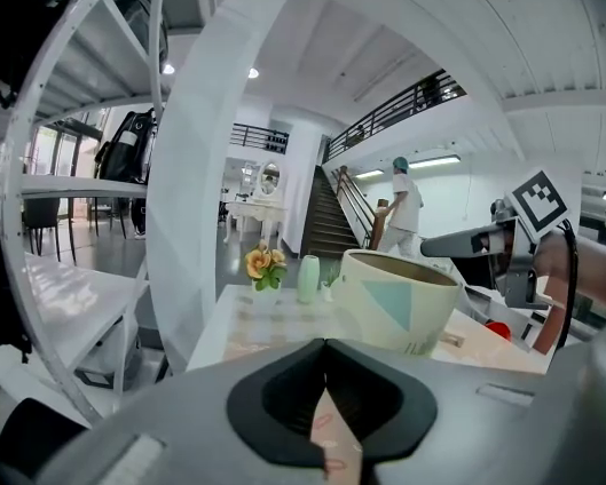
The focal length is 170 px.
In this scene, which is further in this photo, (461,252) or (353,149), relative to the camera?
(353,149)

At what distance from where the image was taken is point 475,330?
13.27 inches

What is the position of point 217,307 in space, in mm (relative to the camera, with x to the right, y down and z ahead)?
(-199, 144, 362)

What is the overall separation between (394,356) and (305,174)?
112.21 inches

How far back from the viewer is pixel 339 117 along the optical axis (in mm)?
4730

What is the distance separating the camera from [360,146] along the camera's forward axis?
3899mm

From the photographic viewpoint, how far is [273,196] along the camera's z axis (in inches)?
115.44

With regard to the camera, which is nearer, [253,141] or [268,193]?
[268,193]

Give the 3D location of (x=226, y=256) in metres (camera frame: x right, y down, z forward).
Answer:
(-1.076, 0.189, 2.342)

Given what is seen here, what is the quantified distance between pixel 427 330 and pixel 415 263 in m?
0.152

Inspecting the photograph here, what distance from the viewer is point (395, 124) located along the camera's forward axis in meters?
2.698

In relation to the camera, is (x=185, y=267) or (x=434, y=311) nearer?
(x=434, y=311)

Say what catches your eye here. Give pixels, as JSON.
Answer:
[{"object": "patterned cloth", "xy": [341, 452]}]

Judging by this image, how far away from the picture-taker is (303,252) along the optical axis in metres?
2.785

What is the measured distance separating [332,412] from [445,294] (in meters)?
0.200

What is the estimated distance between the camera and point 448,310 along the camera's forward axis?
15.2cm

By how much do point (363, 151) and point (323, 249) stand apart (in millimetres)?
2654

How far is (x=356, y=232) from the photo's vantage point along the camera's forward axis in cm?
390.9
